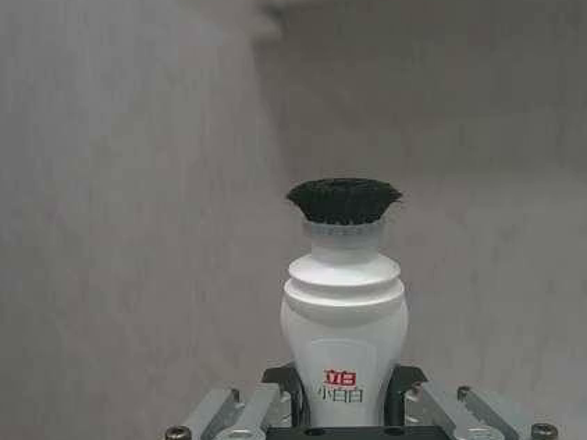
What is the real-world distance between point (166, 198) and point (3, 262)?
195 mm

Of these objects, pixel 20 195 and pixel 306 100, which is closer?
pixel 306 100

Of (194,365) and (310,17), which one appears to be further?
(194,365)

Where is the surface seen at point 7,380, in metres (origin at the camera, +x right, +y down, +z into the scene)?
(-0.297, 0.167, 0.558)

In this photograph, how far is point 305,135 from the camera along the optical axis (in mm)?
434

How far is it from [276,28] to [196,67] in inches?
2.96

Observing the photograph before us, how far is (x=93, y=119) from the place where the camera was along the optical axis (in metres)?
0.49

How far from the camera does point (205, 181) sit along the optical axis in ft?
1.53

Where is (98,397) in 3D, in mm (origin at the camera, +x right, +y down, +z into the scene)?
(-193, 176, 530)

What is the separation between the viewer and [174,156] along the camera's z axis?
471mm

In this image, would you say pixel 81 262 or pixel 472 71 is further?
pixel 81 262

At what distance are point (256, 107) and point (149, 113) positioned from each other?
98 millimetres

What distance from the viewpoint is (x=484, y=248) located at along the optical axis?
400mm

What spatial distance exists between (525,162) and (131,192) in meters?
0.33

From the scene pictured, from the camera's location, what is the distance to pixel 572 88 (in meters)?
0.37

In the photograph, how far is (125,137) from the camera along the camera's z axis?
48.3 cm

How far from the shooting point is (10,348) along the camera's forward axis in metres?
0.55

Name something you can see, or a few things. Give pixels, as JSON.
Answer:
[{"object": "white bottle", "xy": [342, 332]}]
